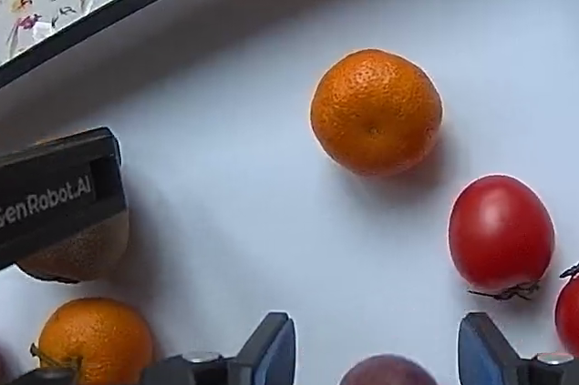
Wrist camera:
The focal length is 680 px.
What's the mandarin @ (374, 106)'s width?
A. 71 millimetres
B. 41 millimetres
B
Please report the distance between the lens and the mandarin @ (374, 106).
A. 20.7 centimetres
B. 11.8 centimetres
A
